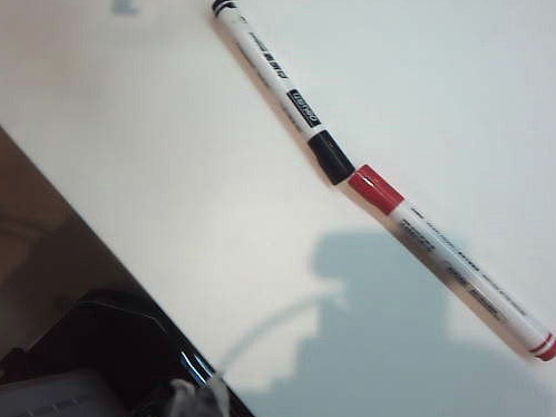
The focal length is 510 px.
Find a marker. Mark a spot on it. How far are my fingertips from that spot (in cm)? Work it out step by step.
Where the fingertips would meet: pixel (198, 388), depth: about 9.6 cm
Marker: pixel (364, 181), depth: about 30.2 cm
Ahead = object depth - fingertip depth = 30.2 - 9.6 = 20.6 cm
Right of the fingertips: about 8.0 cm
Down from the fingertips: about -4.3 cm
Straight-line distance = sqrt(ahead^2 + right^2 + down^2) = sqrt(20.6^2 + 8.0^2 + (-4.3)^2) = 22.5 cm
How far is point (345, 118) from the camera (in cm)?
32.3
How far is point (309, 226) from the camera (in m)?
0.315
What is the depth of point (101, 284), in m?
1.143
